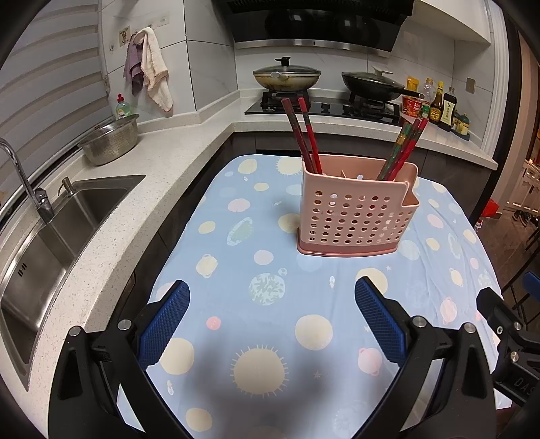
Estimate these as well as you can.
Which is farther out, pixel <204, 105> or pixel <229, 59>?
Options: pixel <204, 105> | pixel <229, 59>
pixel <229, 59>
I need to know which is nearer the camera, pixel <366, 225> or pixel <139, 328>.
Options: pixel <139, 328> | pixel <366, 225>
pixel <139, 328>
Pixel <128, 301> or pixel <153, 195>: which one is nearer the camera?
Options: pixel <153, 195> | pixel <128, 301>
pixel <128, 301>
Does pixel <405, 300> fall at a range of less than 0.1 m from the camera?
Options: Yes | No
No
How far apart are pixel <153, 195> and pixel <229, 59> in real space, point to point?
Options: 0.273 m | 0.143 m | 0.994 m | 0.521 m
0.994 m
